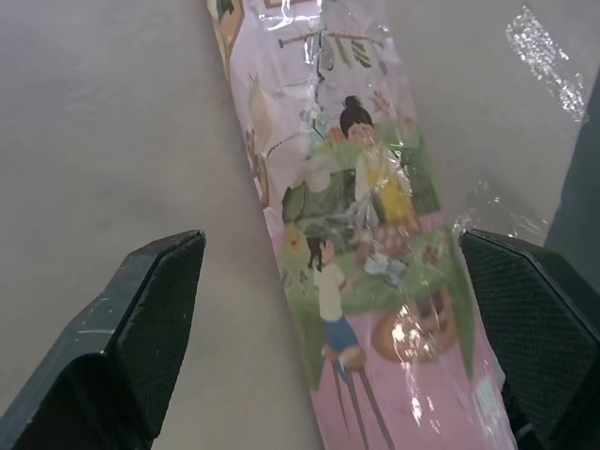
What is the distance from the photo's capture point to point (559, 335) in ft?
0.211

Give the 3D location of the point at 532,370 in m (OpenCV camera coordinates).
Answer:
(0.045, 0.028, 0.071)

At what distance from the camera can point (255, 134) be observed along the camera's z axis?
0.454 feet

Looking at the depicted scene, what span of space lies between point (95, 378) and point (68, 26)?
13.1 cm

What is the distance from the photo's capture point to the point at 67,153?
0.124 meters

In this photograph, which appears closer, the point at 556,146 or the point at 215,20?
the point at 215,20

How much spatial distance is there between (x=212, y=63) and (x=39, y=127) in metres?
0.067

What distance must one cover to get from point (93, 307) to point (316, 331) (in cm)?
7.9

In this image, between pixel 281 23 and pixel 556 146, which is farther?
pixel 556 146

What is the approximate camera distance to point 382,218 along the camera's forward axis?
0.412 feet

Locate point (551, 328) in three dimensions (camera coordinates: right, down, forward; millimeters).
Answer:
(45, 18, 66)

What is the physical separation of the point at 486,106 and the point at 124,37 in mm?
201

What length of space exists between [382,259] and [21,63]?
0.451 feet

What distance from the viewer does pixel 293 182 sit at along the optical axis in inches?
5.23

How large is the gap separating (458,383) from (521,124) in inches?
7.62

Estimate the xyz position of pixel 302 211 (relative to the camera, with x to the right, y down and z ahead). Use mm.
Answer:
(1, -5, 132)

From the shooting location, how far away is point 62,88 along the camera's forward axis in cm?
12.7

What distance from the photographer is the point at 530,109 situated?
0.246m

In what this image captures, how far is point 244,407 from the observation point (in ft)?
0.427

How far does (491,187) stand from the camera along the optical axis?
0.704 ft
